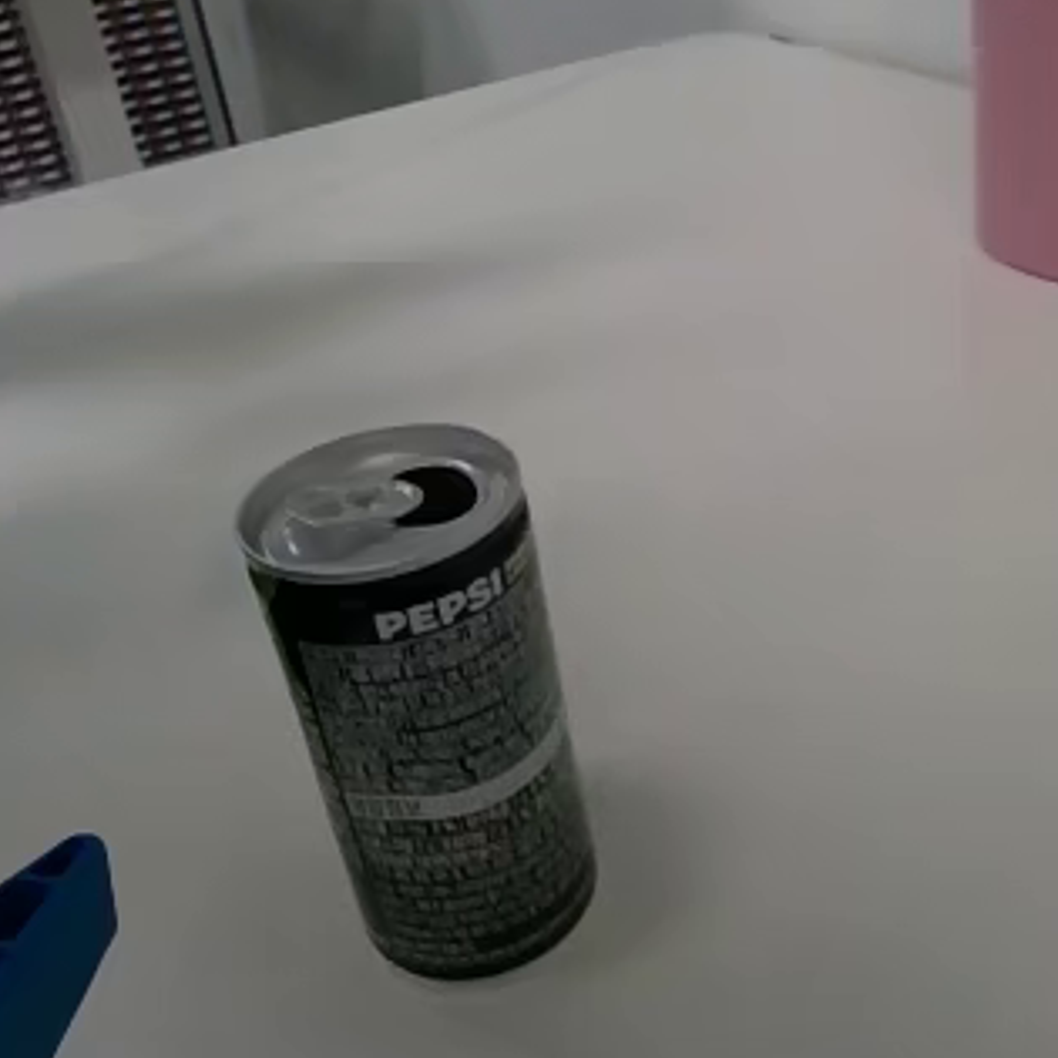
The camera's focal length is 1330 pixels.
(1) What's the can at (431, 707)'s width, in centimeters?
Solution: Edge to edge, the can at (431, 707) spans 4.7 centimeters.
